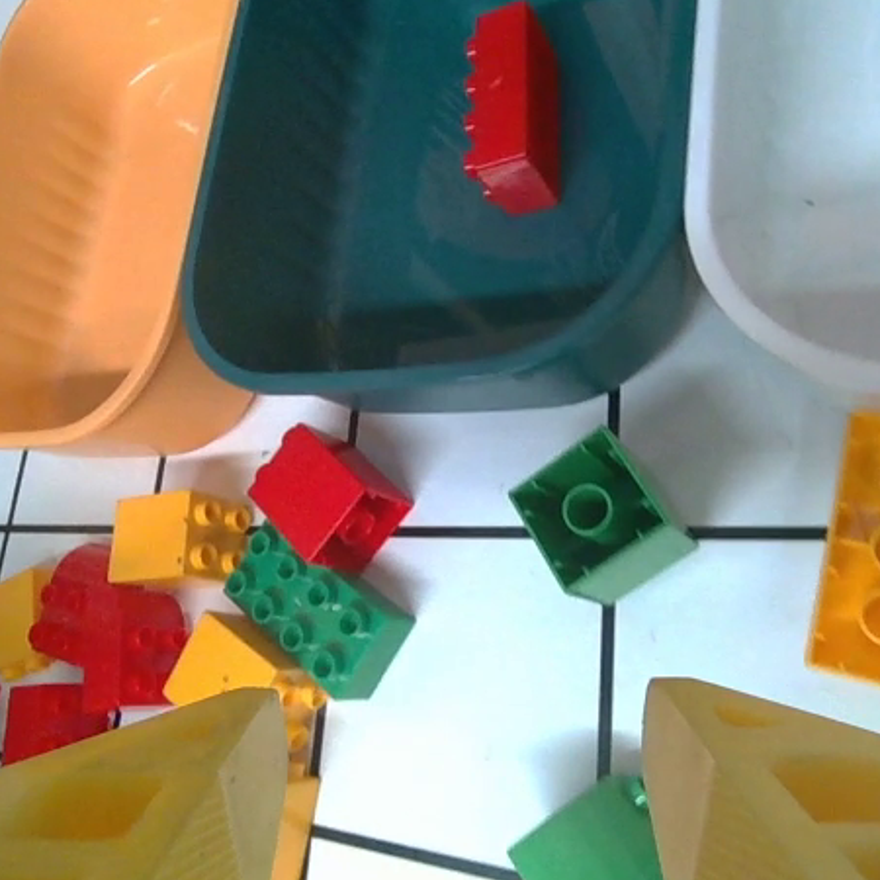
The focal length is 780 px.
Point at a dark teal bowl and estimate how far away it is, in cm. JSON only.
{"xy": [354, 274], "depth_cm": 30.5}
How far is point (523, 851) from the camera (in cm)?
19.2
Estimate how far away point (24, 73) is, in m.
0.375
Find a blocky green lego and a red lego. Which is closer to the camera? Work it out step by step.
Blocky green lego: pixel (593, 515), depth ≈ 20.2 cm
Red lego: pixel (333, 505), depth ≈ 24.7 cm
Depths: 20.2 < 24.7
Answer: blocky green lego
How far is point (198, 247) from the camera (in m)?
0.257
